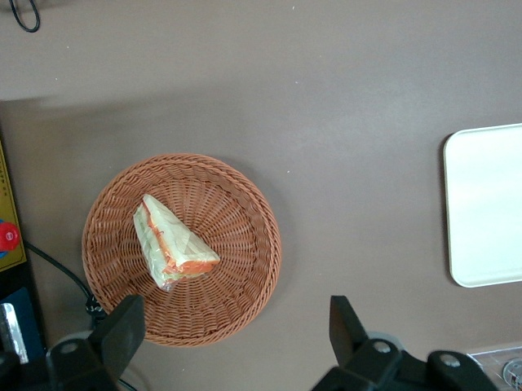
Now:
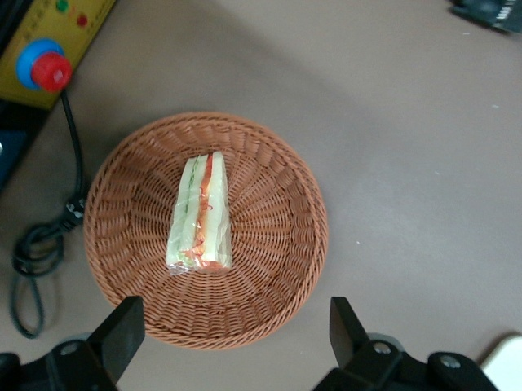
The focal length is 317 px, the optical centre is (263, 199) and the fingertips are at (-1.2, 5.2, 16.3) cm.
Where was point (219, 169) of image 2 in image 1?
[152, 205]
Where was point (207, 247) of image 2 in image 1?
[175, 257]
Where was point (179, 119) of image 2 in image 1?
[102, 196]
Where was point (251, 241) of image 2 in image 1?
[222, 241]
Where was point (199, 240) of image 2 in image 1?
[167, 257]
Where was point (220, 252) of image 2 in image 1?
[191, 253]
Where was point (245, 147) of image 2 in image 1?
[160, 177]
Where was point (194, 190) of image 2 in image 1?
[146, 230]
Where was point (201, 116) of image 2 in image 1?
[113, 183]
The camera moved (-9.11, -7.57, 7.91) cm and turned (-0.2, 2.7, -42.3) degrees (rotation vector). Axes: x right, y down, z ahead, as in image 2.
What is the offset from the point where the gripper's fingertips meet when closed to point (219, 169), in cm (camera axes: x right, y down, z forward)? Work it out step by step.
Same point in image 1: (152, 205)
Lens distortion: small
Without the rotation = (152, 205) rotated by (0.2, -2.7, 42.3) degrees = (162, 121)
Shift in x = 162 - 219 = -57 px
Pixels from centre = 162 - 263 = -101 px
Depth = (focal length * move right - pixels from centre * move ahead) / shift = (317 * (-9.11) - (-101) * 7.91) / (-57) = (-2887.87 - (-798.91)) / (-57) = -2088.96 / (-57) = 36.6 cm
Right of the camera = (x - centre x) * depth / focal length = (219 - 263) * 36.6 / 317 = -5.1 cm
Down from the camera = (y - centre y) * depth / focal length = (169 - 199) * 36.6 / 317 = -3.5 cm
From the fingertips = (right, down, depth) - fingertips = (-5.1, -3.5, 36.6) - (-1.2, 5.2, 16.3) = (-3.9, -8.7, 20.3) cm
Would closing now pinch that exact spot? no
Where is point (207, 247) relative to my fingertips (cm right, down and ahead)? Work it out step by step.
Same point in image 1: (175, 257)
Lens distortion: small
Without the rotation = (175, 257) rotated by (0.2, -2.7, 42.3) degrees = (144, 176)
Shift in y = 176 - 247 = -71 px
Pixels from centre = 176 - 199 = -23 px
Depth = (focal length * move down - pixels from centre * move ahead) / shift = (317 * (-7.57) - (-23) * 7.91) / (-71) = (-2399.69 - (-181.93)) / (-71) = -2217.76 / (-71) = 31.2 cm
Right of the camera = (x - centre x) * depth / focal length = (207 - 263) * 31.2 / 317 = -5.5 cm
Down from the camera = (y - centre y) * depth / focal length = (247 - 199) * 31.2 / 317 = 4.7 cm
From the fingertips = (right, down, depth) - fingertips = (-5.5, 4.7, 31.2) - (-1.2, 5.2, 16.3) = (-4.3, -0.5, 14.9) cm
Would closing now pinch that exact spot? no
